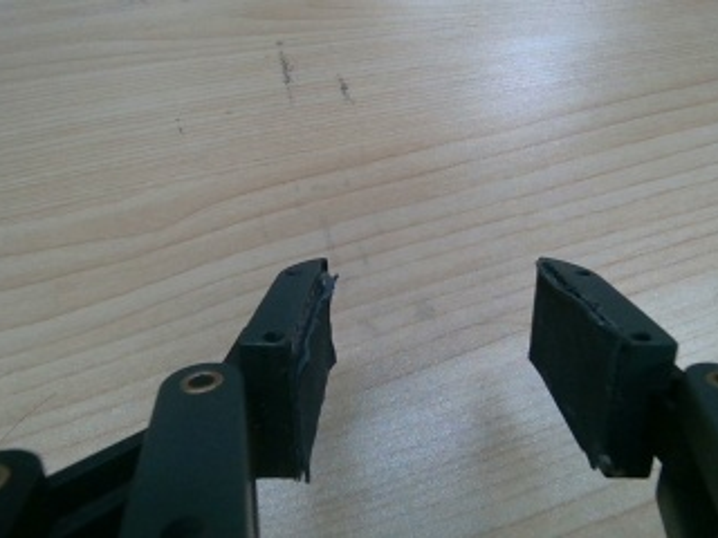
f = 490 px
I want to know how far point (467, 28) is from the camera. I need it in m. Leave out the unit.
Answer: 0.213
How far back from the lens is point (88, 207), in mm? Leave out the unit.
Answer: 167
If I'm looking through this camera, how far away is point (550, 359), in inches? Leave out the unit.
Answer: 3.6
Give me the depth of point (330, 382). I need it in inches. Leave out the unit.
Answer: 5.1
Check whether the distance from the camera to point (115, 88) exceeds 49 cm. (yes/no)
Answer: No.
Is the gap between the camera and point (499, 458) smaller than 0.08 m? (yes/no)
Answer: No.
